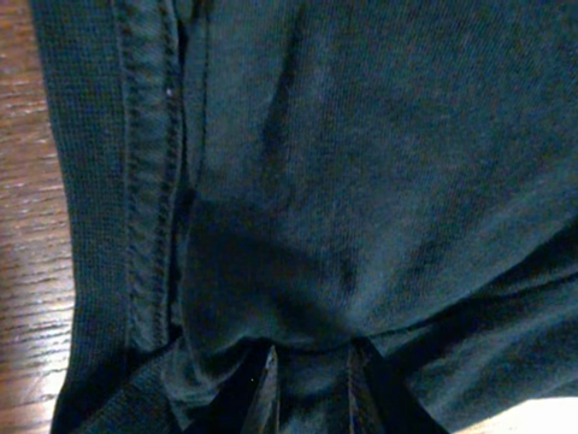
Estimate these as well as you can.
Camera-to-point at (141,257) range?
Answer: 8.9 centimetres
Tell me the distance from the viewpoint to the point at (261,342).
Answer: 9.7 centimetres
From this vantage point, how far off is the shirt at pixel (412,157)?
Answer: 8.6 centimetres
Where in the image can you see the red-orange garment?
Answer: No red-orange garment in view
